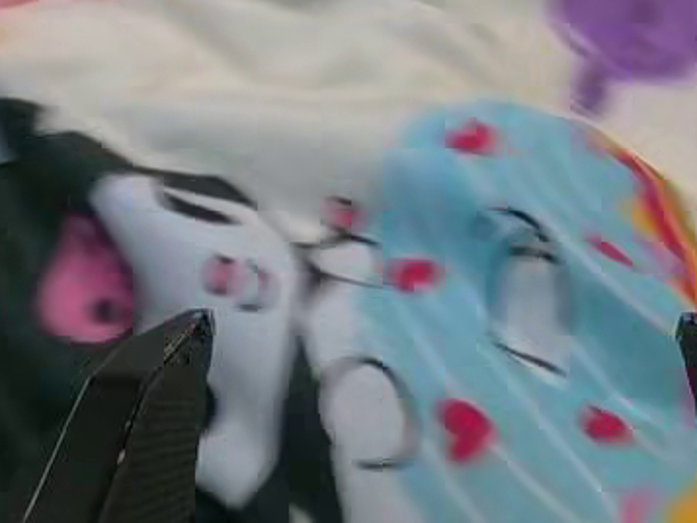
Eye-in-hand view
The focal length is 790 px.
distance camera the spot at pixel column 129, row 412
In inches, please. 3 inches
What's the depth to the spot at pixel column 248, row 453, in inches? 8 inches
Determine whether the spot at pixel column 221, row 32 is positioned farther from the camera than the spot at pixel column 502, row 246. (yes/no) yes
